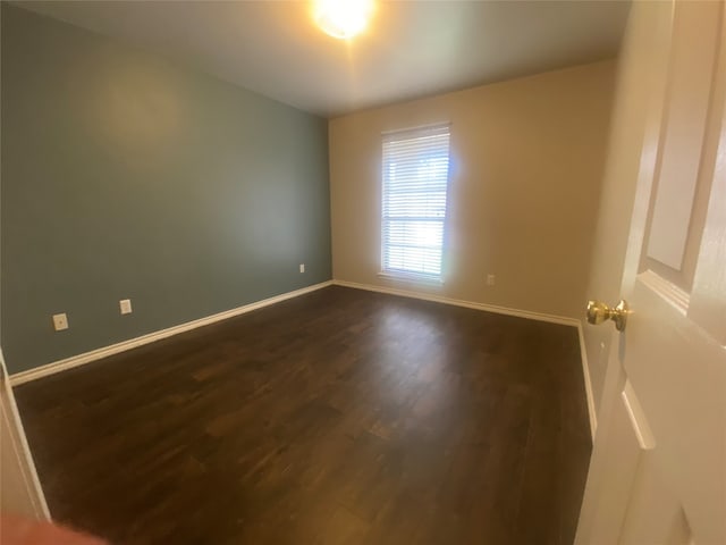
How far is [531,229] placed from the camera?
3125 millimetres

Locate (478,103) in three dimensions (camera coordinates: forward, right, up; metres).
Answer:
(3.19, 1.21, 1.77)

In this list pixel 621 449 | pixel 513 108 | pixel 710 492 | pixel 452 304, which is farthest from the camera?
pixel 452 304

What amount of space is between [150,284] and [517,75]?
391cm

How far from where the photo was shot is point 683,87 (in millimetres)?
419

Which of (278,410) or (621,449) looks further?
(278,410)

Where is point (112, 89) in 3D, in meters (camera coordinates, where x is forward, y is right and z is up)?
(2.32, -1.92, 1.40)

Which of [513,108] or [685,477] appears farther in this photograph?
[513,108]

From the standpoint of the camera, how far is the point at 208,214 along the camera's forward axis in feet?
9.91

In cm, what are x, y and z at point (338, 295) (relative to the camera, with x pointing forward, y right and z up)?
(410, -33, -31)

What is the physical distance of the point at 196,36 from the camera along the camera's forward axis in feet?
7.43

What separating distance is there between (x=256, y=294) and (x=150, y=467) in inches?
92.5

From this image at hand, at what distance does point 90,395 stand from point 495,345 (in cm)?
294

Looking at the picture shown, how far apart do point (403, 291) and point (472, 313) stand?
1.02 m

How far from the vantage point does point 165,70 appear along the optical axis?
259cm

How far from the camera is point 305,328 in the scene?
298cm

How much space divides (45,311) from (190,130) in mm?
1841

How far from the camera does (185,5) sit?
1.91 meters

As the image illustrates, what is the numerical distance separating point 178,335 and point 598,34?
13.8 feet

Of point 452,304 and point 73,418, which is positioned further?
point 452,304

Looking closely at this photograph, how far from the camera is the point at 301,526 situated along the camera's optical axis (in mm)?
1124

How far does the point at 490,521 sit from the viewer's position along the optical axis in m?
1.13

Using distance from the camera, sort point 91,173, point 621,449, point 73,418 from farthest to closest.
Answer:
point 91,173 → point 73,418 → point 621,449
